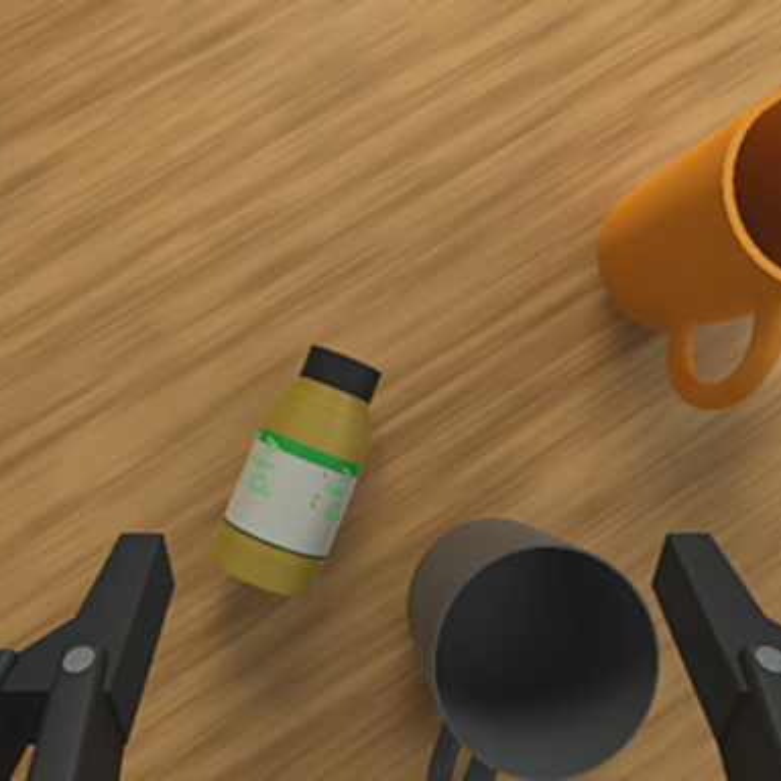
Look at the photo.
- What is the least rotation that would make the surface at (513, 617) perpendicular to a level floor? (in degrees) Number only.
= 90
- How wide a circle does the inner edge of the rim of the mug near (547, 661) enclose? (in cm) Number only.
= 7.5
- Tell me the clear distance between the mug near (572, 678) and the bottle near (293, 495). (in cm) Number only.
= 3.8
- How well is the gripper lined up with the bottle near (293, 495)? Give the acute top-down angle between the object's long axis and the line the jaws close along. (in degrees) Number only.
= 68
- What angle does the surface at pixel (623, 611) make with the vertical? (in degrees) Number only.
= 0
